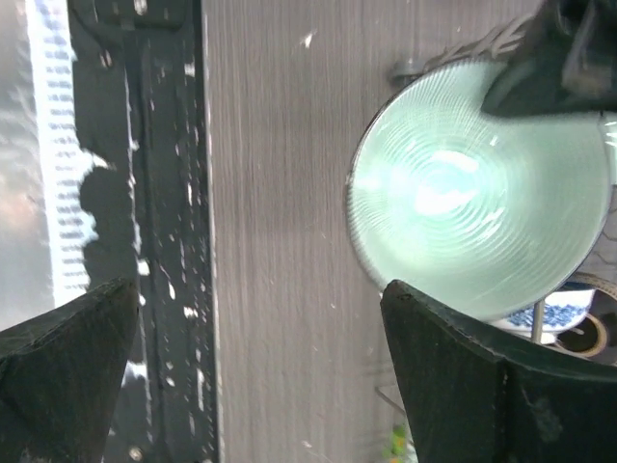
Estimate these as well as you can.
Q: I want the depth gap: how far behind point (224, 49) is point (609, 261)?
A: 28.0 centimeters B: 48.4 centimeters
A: A
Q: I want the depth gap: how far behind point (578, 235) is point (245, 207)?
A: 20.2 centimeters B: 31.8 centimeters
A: A
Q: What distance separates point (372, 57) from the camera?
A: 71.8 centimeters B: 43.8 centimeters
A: B
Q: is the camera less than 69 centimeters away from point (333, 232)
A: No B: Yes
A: B
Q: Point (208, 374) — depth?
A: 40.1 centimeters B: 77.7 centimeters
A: A
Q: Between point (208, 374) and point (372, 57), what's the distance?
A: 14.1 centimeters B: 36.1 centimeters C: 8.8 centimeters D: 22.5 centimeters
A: B
